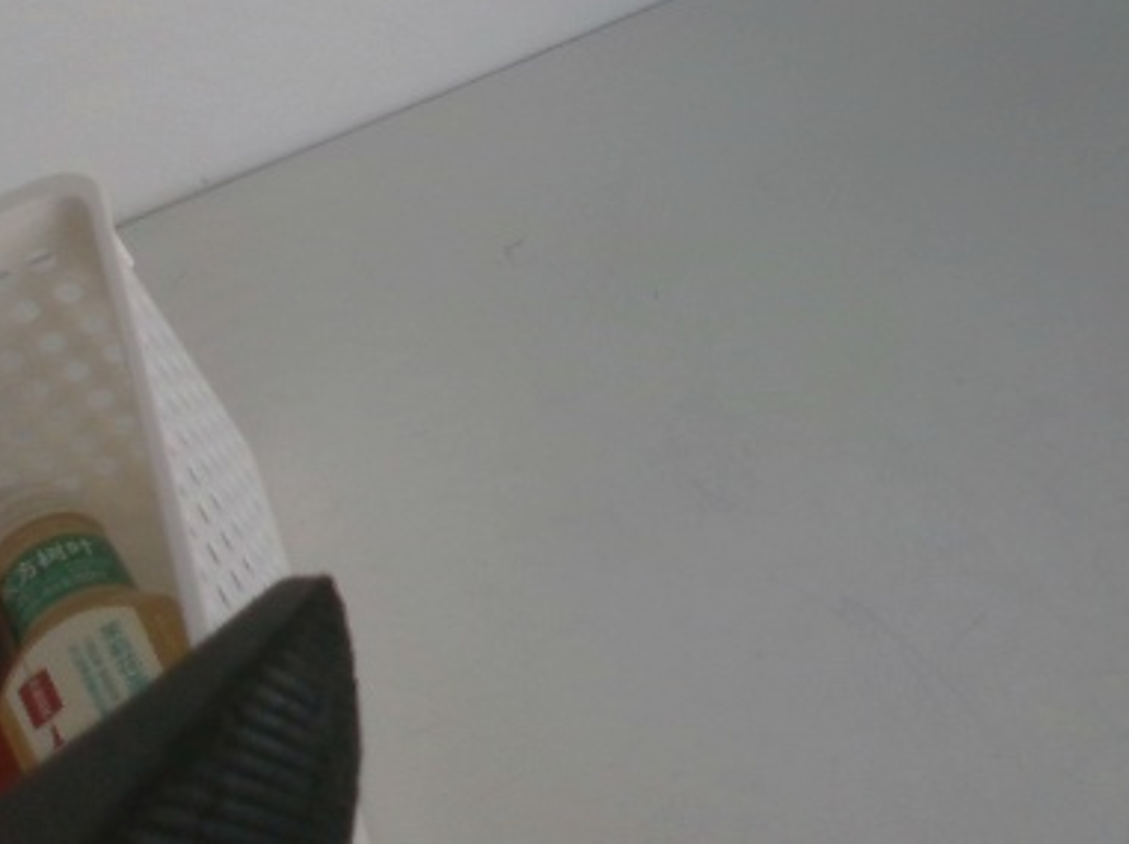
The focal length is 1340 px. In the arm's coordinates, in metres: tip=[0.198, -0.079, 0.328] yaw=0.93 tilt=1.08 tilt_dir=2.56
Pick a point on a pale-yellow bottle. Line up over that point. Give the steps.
Pale-yellow bottle: at (78, 655)
Where the gripper would land: below the picture
Gap right in the picture ≈ -0.233 m
Gap up in the picture ≈ 0.137 m
Picture right, in the arm's axes = (cos(yaw), sin(yaw)) = (cos(0.93), sin(0.93)) = (0.598, 0.802)
Picture up, in the arm's axes = (-sin(yaw), cos(yaw)) = (-0.802, 0.598)
Move = gap right × picture right + gap up × picture up = -0.233 × (0.598, 0.802) + 0.137 × (-0.802, 0.598) = (-0.249, -0.105) m
New position = tip + move = (0.198, -0.079) + (-0.249, -0.105) = (-0.051, -0.184) m
Distance to move = √((-0.249)² + (-0.105)²) = 0.270 m
Lined up before moving (within 0.02 m)? 0.270 ≥ 0.02, so no
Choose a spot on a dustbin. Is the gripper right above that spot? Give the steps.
Dustbin: at (48, 268)
Where the gripper would land: below the picture
Gap right in the picture ≈ -0.254 m
Gap up in the picture ≈ 0.253 m
Picture right, in the arm's axes = (cos(yaw), sin(yaw)) = (cos(0.93), sin(0.93)) = (0.598, 0.802)
Picture up, in the arm's axes = (-sin(yaw), cos(yaw)) = (-0.802, 0.598)
Move = gap right × picture right + gap up × picture up = -0.254 × (0.598, 0.802) + 0.253 × (-0.802, 0.598) = (-0.355, -0.052) m
New position = tip + move = (0.198, -0.079) + (-0.355, -0.052) = (-0.157, -0.131) m
Distance to move = √((-0.355)² + (-0.052)²) = 0.359 m
Lined up (within 0.02 m)? 0.359 ≥ 0.02, so no
